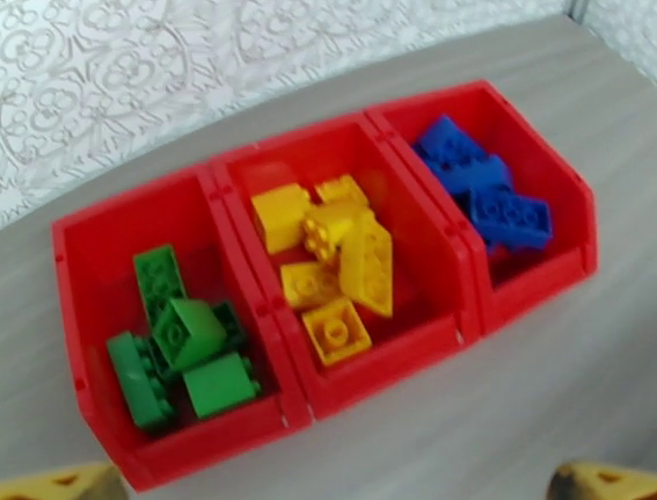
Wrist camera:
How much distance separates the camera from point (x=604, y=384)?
Approximately 31.3 cm

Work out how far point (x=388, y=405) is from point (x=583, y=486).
Approximately 24.0 cm

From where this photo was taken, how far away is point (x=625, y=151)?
Approximately 45.6 cm

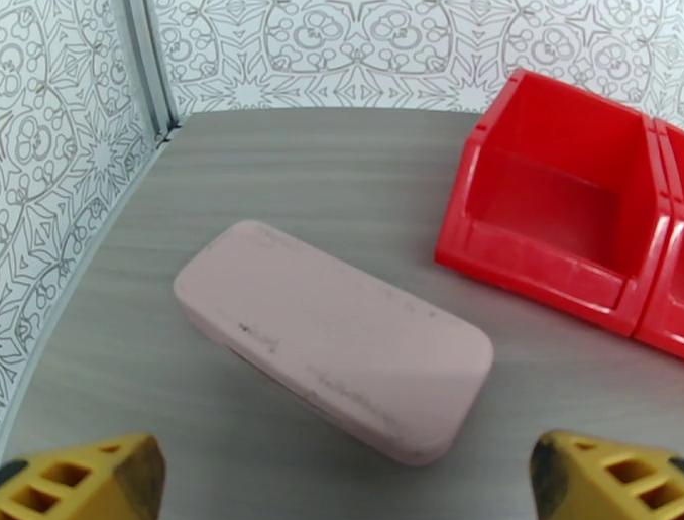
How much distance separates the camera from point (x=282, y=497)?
Approximately 16.3 cm

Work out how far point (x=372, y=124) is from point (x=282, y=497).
Approximately 32.1 cm

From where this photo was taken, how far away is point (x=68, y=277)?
Approximately 32.6 cm

